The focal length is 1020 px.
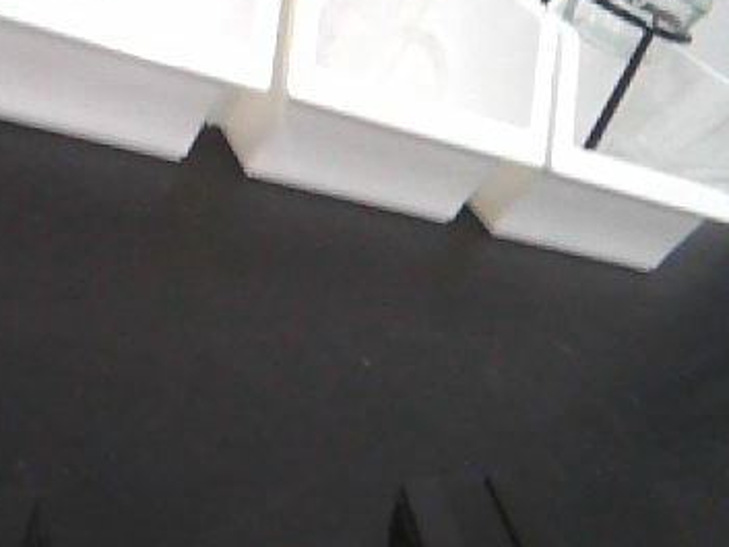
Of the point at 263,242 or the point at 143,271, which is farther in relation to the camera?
the point at 263,242

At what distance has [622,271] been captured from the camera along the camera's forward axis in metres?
0.63

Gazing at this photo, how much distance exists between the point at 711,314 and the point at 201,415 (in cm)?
40.8

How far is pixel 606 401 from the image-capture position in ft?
1.57

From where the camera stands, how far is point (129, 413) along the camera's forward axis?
1.005ft

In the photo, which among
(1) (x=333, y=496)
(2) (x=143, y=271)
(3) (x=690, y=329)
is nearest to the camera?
(1) (x=333, y=496)

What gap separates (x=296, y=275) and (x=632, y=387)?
7.04 inches

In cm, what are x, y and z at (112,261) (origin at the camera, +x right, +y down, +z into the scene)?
(-9.3, -0.5, 37.0)

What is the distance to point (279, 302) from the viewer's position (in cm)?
40.7

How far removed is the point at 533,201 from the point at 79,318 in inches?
11.88

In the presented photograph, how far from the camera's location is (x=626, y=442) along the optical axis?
1.496 feet

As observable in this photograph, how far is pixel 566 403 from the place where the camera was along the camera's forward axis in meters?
0.46

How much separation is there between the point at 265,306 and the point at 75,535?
15.8 cm

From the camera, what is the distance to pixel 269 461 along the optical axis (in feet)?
1.06

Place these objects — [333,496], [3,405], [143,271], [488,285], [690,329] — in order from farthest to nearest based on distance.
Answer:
[690,329] > [488,285] > [143,271] > [333,496] > [3,405]

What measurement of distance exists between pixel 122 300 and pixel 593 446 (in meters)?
0.21

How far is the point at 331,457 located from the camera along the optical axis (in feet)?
1.12

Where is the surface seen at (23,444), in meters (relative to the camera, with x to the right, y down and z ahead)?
(-0.094, 0.048, 0.274)

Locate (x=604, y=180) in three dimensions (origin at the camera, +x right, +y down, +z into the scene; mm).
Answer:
(122, -48, 553)

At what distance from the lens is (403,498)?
0.361 feet

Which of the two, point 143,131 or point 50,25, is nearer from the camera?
point 50,25

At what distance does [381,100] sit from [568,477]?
0.603 ft

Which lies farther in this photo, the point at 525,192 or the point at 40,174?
the point at 525,192
